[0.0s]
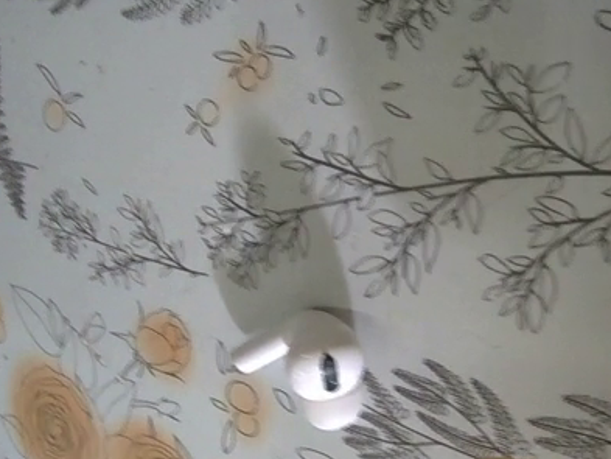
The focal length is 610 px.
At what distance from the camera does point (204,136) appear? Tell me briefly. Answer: In camera coordinates, point (204,136) has a depth of 13.6 cm.
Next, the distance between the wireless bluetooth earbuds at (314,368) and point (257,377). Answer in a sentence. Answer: Taking depth into account, the wireless bluetooth earbuds at (314,368) and point (257,377) are 2.4 cm apart.
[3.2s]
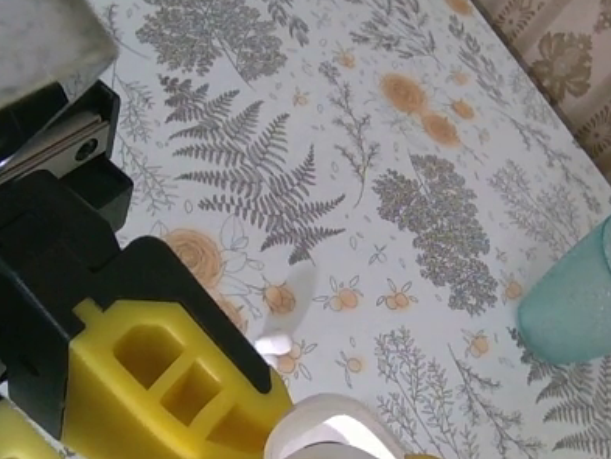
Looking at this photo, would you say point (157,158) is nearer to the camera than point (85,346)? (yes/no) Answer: no
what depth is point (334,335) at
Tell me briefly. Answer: Point (334,335) has a depth from the camera of 35.7 cm.
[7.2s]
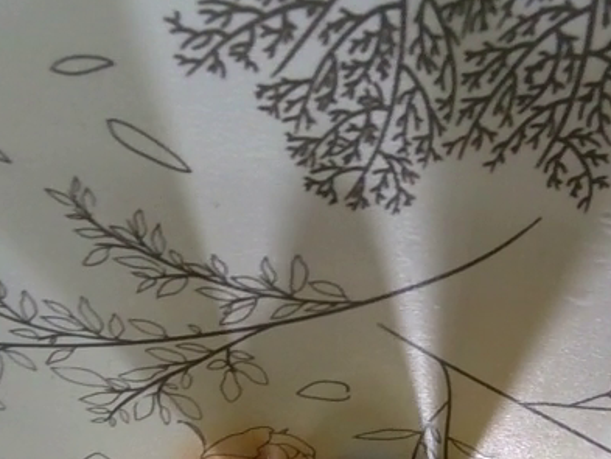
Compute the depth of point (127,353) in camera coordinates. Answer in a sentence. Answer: In this image, the depth of point (127,353) is roughly 7.9 cm.
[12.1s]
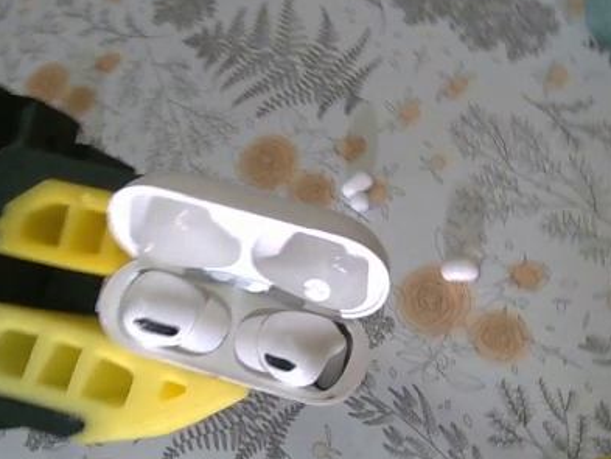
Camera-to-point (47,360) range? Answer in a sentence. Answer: From where the picture was taken, point (47,360) is about 14.4 cm away.
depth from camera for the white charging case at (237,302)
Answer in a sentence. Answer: The white charging case at (237,302) appears at a camera distance of 13.0 cm.
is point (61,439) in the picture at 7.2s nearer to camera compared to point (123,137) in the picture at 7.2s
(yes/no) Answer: no
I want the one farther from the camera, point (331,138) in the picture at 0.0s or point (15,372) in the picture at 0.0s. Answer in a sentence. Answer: Comparing point (331,138) in the picture at 0.0s with point (15,372) in the picture at 0.0s, the object at greater depth is point (15,372) in the picture at 0.0s.
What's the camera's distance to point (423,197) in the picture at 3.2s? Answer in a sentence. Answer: The distance from the camera to point (423,197) in the picture at 3.2s is 44.0 cm.
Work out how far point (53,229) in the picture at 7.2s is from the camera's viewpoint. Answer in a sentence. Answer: Point (53,229) in the picture at 7.2s lies at roughly 7.0 cm from the camera.
